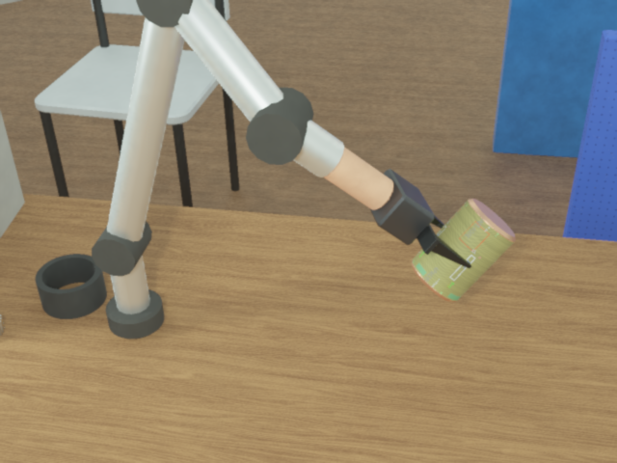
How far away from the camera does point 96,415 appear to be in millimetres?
1010

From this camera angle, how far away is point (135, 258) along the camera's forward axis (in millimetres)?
1045

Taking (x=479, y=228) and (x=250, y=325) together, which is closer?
(x=479, y=228)

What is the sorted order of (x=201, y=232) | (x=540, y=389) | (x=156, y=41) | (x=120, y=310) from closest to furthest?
1. (x=156, y=41)
2. (x=540, y=389)
3. (x=120, y=310)
4. (x=201, y=232)

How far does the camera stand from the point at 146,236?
1078 millimetres

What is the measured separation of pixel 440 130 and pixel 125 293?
2.022m

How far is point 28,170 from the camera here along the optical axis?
275.7cm

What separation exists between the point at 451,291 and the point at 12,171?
2.652 feet

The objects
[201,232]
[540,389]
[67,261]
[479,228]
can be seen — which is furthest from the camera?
[201,232]

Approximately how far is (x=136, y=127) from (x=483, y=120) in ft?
7.338

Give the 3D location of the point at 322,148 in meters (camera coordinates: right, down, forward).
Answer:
(0.015, -0.089, 0.858)

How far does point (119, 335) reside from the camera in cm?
112.1

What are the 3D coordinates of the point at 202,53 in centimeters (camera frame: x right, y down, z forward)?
(-11.1, -18.6, 84.4)

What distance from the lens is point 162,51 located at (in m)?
0.879

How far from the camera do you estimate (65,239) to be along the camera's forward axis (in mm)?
1327

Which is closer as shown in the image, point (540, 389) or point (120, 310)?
point (540, 389)

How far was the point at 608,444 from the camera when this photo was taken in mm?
955

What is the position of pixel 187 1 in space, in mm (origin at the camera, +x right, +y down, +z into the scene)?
(-124, -236, 829)

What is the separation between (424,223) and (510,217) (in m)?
1.624

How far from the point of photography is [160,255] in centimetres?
128.6

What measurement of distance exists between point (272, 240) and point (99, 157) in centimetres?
167.0

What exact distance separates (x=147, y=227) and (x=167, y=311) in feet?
0.491
